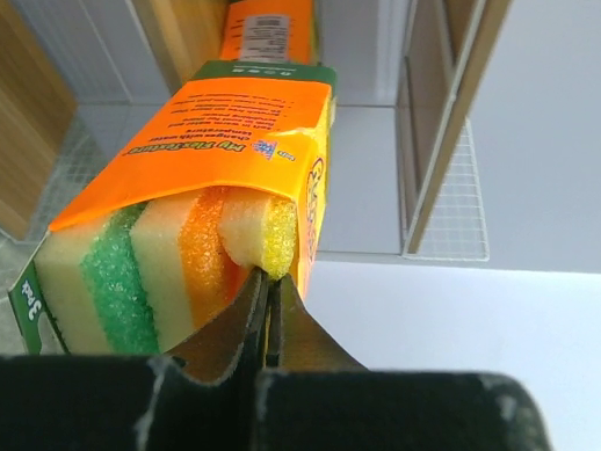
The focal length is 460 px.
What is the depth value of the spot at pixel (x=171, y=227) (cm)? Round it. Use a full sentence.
In camera coordinates, the spot at pixel (x=171, y=227) has a depth of 13 cm.

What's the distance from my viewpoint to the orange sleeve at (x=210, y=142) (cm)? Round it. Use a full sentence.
From the viewpoint of this photo, the orange sleeve at (x=210, y=142) is 15 cm away.

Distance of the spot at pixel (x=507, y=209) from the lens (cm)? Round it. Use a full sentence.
The camera's distance to the spot at pixel (x=507, y=209) comes out to 69 cm.

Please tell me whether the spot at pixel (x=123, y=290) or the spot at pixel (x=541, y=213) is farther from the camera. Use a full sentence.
Depth comparison of the spot at pixel (x=123, y=290) and the spot at pixel (x=541, y=213): the farther is the spot at pixel (x=541, y=213).

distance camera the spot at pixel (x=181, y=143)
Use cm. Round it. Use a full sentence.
The depth of the spot at pixel (x=181, y=143) is 15 cm.

